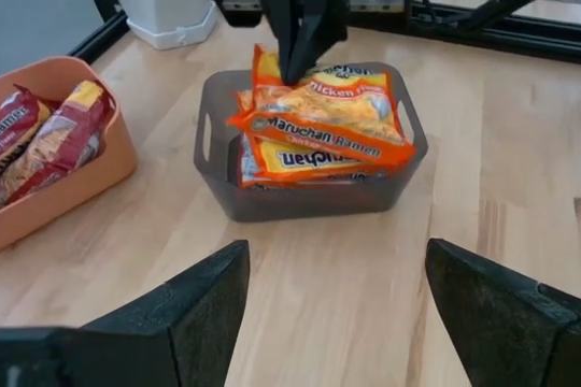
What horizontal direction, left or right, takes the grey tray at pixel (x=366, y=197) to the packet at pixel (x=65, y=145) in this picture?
Left.
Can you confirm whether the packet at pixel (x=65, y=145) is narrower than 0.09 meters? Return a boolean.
True
